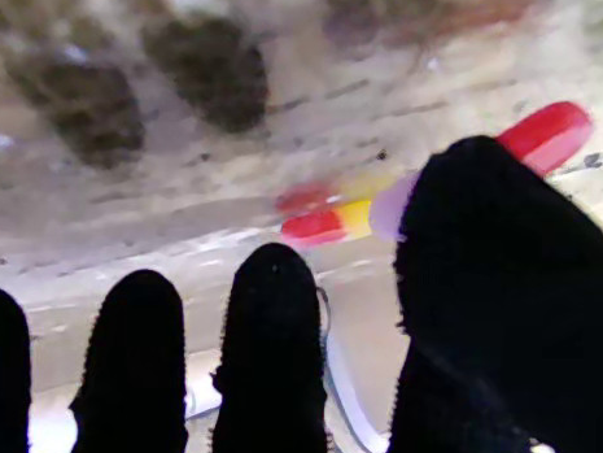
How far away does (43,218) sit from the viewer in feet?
0.369

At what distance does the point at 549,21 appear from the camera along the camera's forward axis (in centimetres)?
9.0

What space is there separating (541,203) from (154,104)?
0.141 feet

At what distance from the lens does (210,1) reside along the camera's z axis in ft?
0.212

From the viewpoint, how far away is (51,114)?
7.9 centimetres

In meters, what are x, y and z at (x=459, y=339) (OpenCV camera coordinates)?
(0.015, 0.011, 0.071)

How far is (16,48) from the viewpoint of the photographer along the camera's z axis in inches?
2.49

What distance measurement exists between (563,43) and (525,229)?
3.8 centimetres

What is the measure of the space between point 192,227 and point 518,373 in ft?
0.307

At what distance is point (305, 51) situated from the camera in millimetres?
80

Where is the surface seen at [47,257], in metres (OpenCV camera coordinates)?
(-0.052, 0.006, 0.141)

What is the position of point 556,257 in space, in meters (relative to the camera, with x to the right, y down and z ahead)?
(0.023, 0.003, 0.070)

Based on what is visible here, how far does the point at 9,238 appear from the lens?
12.0cm

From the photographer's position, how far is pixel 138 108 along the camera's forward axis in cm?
8.3

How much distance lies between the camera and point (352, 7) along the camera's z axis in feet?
0.241

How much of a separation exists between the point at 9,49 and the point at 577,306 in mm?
54

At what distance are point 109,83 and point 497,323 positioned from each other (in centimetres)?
4.5

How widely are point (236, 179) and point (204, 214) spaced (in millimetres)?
21
